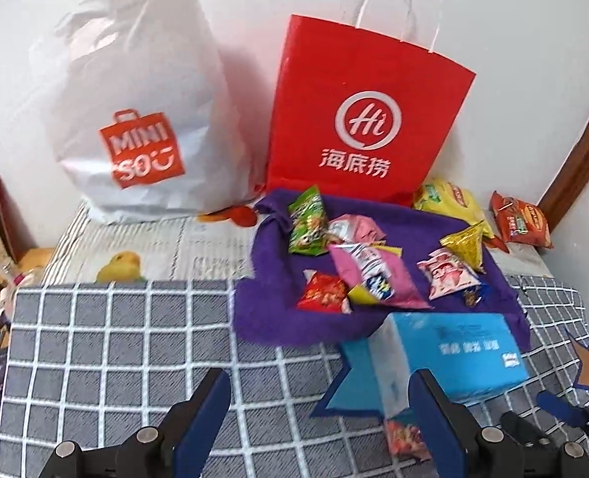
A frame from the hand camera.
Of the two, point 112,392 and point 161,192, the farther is point 161,192.
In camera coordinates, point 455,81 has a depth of 31.5 centimetres.
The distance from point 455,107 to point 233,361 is 39.9 centimetres.
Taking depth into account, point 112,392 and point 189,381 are 7.4 centimetres apart.
